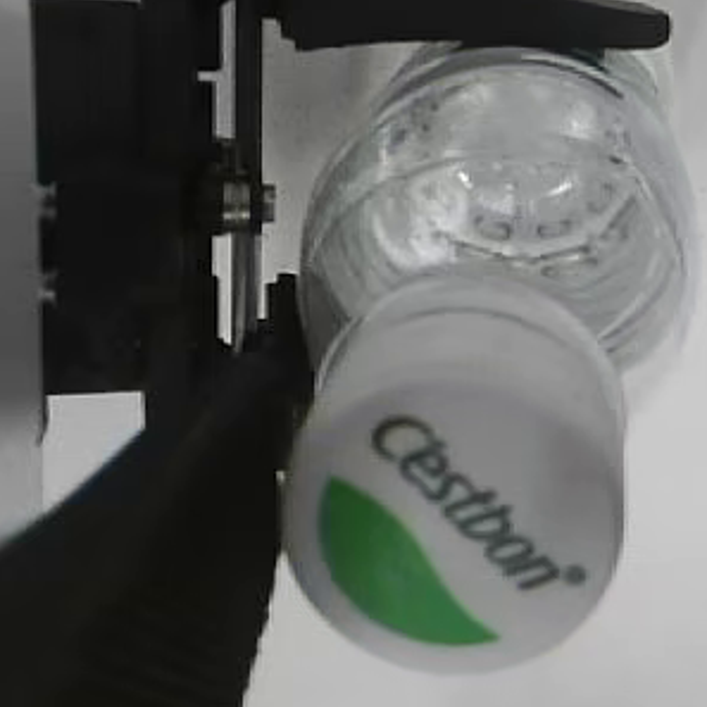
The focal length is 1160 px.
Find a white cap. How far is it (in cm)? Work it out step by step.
Position in the image: (455, 470)
Endpoints: (454, 274), (454, 670)
Apparent size = 670 - 274 = 396 px
Real size ~ 3.7 cm
Depth = focal length * real size / apparent size = 1160 * 3.7 / 396 = 10.8 cm
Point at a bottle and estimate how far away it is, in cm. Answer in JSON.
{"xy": [465, 522], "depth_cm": 10.4}
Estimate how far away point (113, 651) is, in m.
0.076
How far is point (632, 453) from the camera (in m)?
0.292
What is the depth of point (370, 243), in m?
0.162
